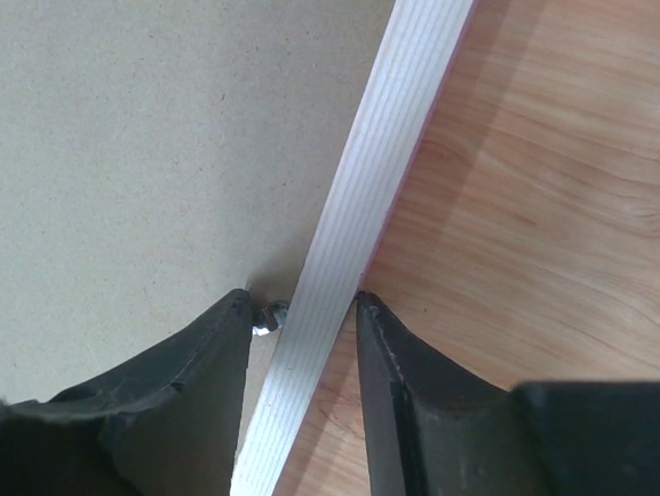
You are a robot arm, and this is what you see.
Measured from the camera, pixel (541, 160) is 12.4 cm away.
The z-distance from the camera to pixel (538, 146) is 12.3 cm.
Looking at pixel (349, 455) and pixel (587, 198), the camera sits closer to pixel (587, 198).
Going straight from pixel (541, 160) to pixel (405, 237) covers 4.1 cm.
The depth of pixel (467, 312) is 14.3 cm.
